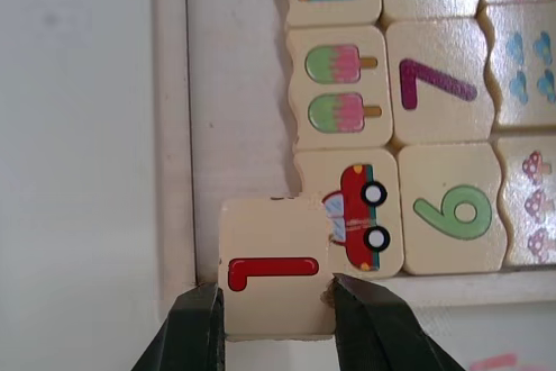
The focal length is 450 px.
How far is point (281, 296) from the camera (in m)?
0.096
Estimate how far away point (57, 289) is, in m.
0.123
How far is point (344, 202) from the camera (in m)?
0.119
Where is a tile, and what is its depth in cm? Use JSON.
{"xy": [454, 232], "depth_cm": 11.8}
